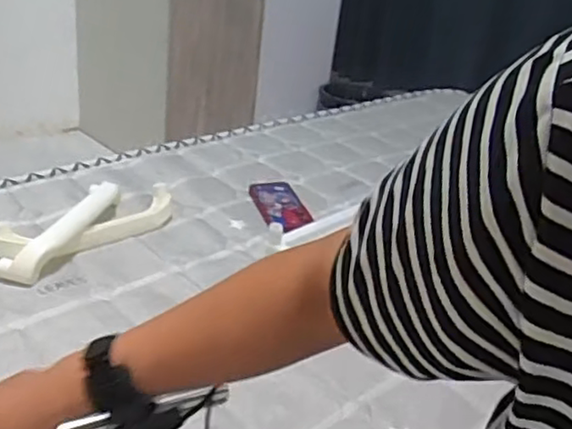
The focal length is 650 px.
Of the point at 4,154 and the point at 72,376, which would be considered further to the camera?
the point at 4,154

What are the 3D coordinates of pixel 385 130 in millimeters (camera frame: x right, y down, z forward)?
(240, -203, 1573)

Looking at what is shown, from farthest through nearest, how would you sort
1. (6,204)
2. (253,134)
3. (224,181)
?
(253,134)
(224,181)
(6,204)

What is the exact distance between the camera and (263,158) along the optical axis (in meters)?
1.326

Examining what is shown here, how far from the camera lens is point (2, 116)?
86.79 inches

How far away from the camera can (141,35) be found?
1961 millimetres

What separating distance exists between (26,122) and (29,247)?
155.6 cm

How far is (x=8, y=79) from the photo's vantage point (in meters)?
2.136

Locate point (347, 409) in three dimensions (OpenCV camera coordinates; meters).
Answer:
(0.069, 0.217, 0.730)

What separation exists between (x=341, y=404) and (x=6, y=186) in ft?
2.293

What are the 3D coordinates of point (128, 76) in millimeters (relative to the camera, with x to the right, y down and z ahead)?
(-500, -437, 2053)

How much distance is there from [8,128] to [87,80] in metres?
0.463

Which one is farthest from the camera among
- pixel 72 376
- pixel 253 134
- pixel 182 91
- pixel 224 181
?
pixel 182 91

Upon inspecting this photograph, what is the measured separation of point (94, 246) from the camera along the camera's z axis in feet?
3.176

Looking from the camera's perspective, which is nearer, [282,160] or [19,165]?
[282,160]

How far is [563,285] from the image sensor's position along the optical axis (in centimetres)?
25.9

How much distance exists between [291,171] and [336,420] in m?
0.651

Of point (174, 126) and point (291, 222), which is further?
point (174, 126)

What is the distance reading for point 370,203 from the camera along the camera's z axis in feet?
1.233

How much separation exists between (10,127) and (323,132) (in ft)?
4.316

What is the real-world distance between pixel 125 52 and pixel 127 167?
88.2cm

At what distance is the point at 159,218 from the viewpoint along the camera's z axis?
1052mm

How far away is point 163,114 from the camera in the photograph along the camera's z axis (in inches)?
86.88
